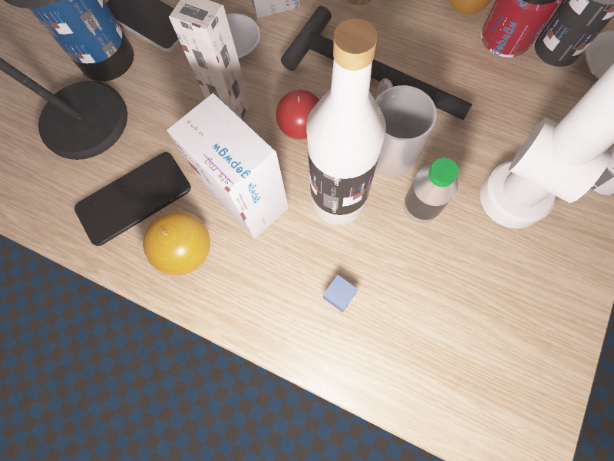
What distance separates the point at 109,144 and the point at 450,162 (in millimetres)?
470

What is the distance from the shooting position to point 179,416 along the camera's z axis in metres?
1.314

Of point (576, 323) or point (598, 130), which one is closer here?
point (598, 130)

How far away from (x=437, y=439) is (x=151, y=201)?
0.473 meters

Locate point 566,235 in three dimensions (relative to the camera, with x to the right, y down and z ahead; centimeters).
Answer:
(34.4, 0.7, 54.2)

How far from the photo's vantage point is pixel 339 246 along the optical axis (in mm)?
549

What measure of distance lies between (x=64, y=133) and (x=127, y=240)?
191mm

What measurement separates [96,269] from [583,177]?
59.1cm

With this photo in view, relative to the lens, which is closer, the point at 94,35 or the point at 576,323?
the point at 576,323

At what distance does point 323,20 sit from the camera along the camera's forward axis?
0.635m

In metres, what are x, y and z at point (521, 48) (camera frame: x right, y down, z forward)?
(0.317, -0.269, 0.605)

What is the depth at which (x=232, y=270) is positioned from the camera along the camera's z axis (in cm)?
54.4

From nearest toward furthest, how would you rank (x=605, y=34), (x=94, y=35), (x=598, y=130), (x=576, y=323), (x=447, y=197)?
(x=598, y=130) < (x=447, y=197) < (x=576, y=323) < (x=94, y=35) < (x=605, y=34)

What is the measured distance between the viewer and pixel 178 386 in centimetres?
134.1

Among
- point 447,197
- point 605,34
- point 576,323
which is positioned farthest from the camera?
point 605,34

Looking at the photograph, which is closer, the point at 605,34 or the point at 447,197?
the point at 447,197

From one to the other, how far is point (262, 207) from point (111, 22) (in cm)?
36.2

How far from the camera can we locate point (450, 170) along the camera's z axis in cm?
45.5

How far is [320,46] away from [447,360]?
47.9 centimetres

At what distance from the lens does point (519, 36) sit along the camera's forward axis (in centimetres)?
58.2

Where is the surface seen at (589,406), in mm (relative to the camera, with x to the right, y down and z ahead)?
(883, 549, 1281)

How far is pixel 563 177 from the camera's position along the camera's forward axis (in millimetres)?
426

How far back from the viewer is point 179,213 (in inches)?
19.81
